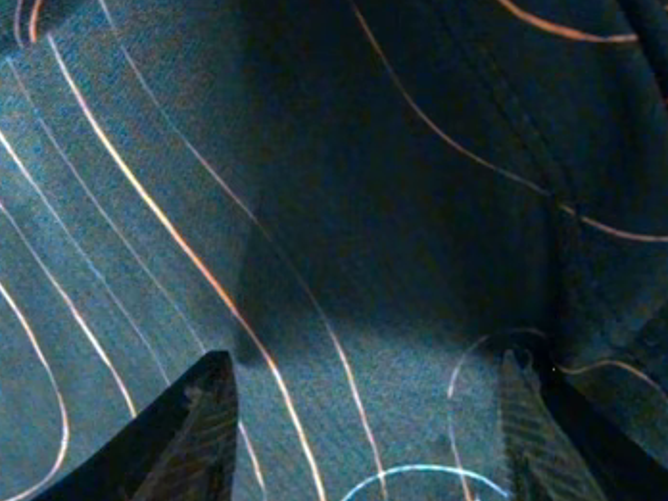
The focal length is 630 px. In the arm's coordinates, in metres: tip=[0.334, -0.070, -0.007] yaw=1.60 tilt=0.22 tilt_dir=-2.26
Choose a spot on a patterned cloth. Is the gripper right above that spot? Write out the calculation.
Patterned cloth: pixel (275, 95)
Where the gripper would land: (369, 378)
Error right in the picture ≈ -0.015 m
Error up in the picture ≈ 0.045 m
Picture right, in the arm's axes = (cos(yaw), sin(yaw)) = (cos(1.60), sin(1.60)) = (-0.029, 1.000)
Picture up, in the arm's axes = (-sin(yaw), cos(yaw)) = (-1.000, -0.029)
Move = error right * picture right + error up * picture up = -0.015 * (-0.029, 1.000) + 0.045 * (-1.000, -0.029) = (-0.045, -0.016) m
New position = tip + move = (0.334, -0.070) + (-0.045, -0.016) = (0.289, -0.086) m
Length of the move = sqrt((-0.045)^2 + (-0.016)^2) = 0.048 m
Lined up (within 0.02 m)? 0.048 >= 0.02, so no
